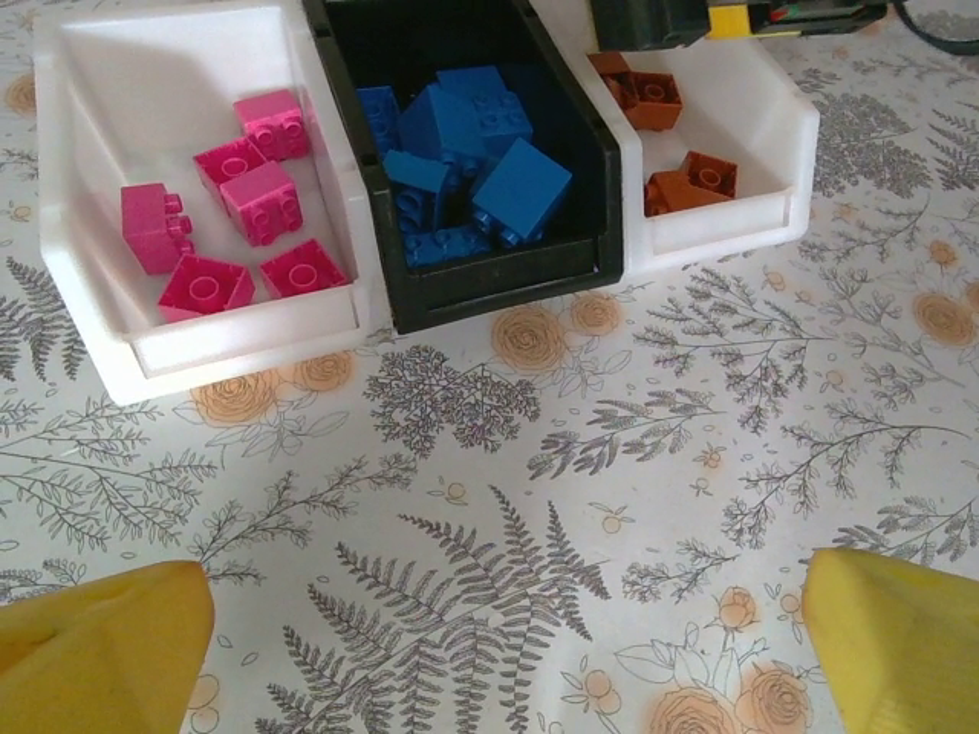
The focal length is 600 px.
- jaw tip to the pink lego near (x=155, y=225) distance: 0.266m
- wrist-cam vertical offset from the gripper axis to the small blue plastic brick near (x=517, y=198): 0.020m up
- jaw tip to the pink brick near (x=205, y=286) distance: 0.244m
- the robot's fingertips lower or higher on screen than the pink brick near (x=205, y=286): lower
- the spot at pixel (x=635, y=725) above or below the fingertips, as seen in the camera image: below
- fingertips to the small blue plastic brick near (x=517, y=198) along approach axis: 0.223m
